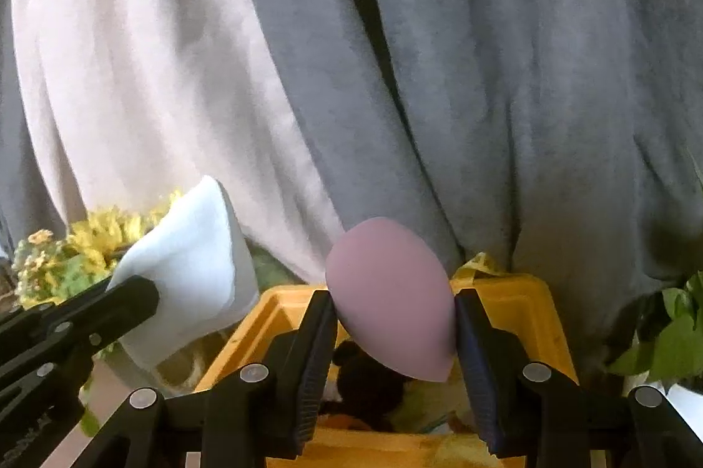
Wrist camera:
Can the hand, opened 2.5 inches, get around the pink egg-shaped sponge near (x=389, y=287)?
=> Yep.
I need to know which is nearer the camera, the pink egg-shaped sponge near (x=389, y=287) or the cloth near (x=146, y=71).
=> The pink egg-shaped sponge.
